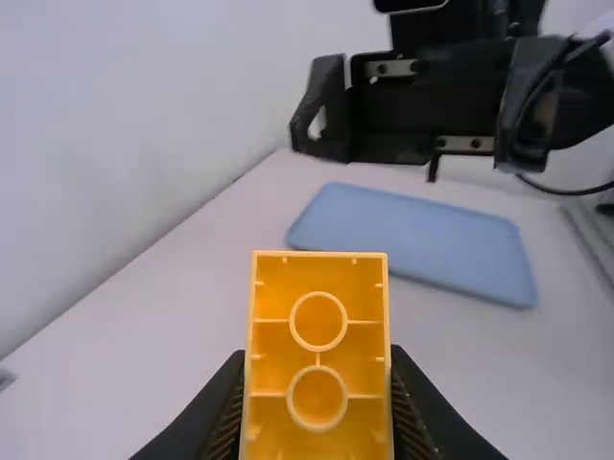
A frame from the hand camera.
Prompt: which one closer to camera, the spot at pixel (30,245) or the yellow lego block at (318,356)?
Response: The yellow lego block at (318,356), it seems.

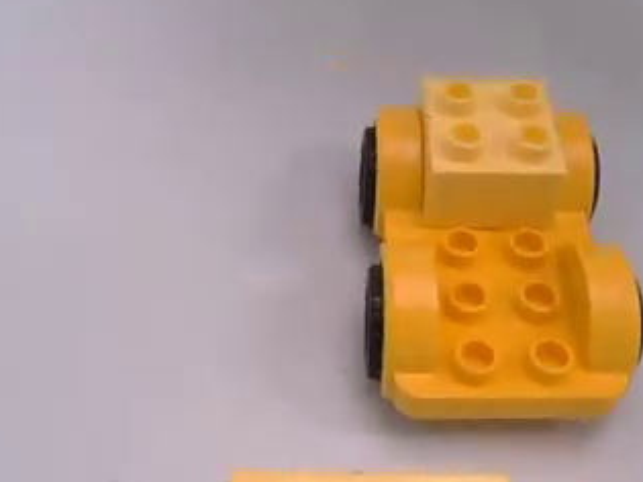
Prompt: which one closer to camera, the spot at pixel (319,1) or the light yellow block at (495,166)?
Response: The light yellow block at (495,166), it seems.

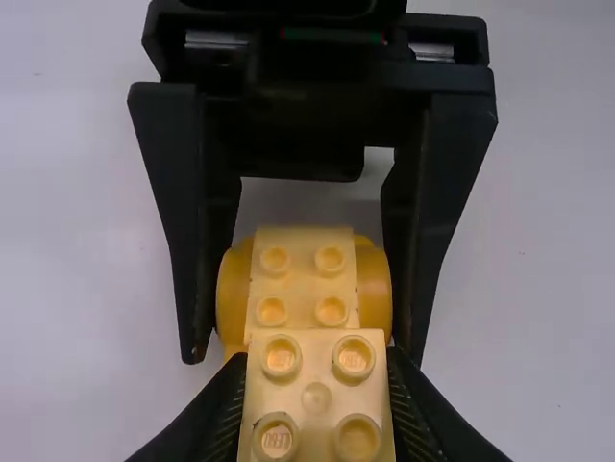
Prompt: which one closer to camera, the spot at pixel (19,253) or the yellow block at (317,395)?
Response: The yellow block at (317,395), it seems.

